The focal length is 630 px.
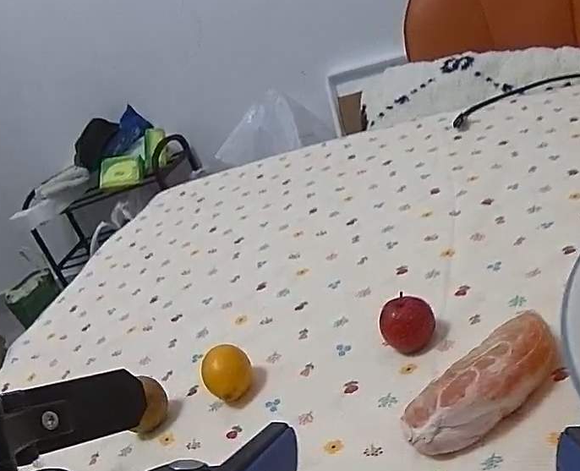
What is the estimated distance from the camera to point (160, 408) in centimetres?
29.6

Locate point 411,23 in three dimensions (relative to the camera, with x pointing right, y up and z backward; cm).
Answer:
(17.3, 32.5, -91.3)

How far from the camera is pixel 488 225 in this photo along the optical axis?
0.340 m

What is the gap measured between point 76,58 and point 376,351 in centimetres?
199.3

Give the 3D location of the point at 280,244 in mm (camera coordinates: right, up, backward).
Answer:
(-7, -6, -423)

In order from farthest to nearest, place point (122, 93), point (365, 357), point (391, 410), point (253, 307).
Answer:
1. point (122, 93)
2. point (253, 307)
3. point (365, 357)
4. point (391, 410)

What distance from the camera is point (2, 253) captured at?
256.4cm

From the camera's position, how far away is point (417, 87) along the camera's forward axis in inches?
34.12

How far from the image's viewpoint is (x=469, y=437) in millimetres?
208

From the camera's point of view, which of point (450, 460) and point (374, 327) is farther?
point (374, 327)

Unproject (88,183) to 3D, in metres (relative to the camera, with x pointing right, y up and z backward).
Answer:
(-0.671, 0.174, -2.014)

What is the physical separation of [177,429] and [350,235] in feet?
0.546

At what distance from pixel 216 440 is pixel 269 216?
0.223 metres

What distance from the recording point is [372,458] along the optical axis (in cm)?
22.6

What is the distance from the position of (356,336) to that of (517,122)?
0.248 meters

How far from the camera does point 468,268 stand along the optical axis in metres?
0.308

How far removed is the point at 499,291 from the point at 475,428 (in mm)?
91

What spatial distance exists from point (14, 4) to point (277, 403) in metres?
2.128

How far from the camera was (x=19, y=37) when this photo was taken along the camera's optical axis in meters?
2.013

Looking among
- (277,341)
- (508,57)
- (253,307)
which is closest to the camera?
(277,341)

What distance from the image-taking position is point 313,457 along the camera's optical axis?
240mm

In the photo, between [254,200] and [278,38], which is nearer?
[254,200]

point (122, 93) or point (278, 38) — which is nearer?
point (278, 38)
